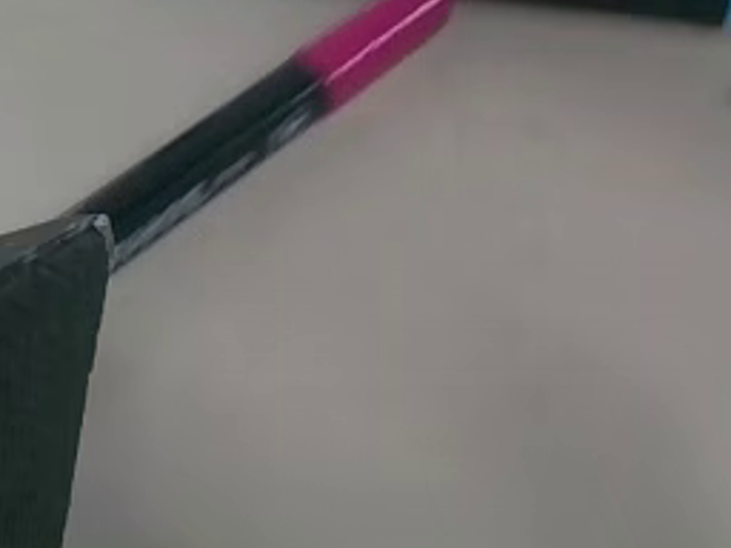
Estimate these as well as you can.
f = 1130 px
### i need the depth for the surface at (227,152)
Looks like 17.4 cm.

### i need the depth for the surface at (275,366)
Looks like 15.6 cm.

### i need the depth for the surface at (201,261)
Looks like 16.7 cm.

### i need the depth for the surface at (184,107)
Looks like 18.6 cm.

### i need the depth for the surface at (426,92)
Looks like 18.9 cm.

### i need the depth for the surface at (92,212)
Looks like 16.8 cm.

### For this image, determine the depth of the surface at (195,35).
The depth is 19.7 cm.

